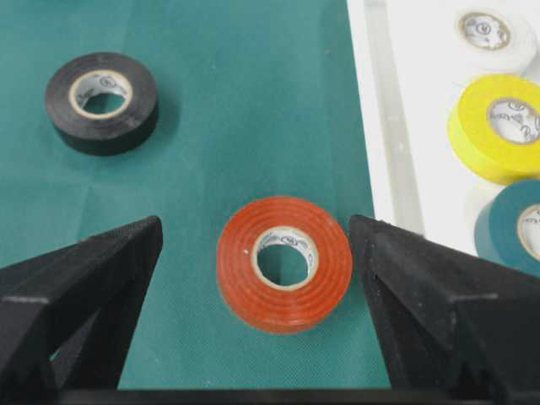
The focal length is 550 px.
<question>Which is further off, the spot at 347,290 or the spot at 113,289?</question>
<answer>The spot at 347,290</answer>
<question>In this picture, how far from the camera is the orange roll at pixel 284,261? A rough figure will do.</question>
<answer>About 0.31 m</answer>
<question>Distance of the spot at 87,29 relative to the orange roll at pixel 284,261? A rough figure will do.</question>
<answer>About 0.21 m</answer>
<question>Estimate how far from the lens the spot at 87,29 is. A rough figure will do.</question>
<answer>About 0.37 m</answer>
<question>What is the distance between the camera and the spot at 317,97? A rough figure will do.</question>
<answer>About 0.36 m</answer>
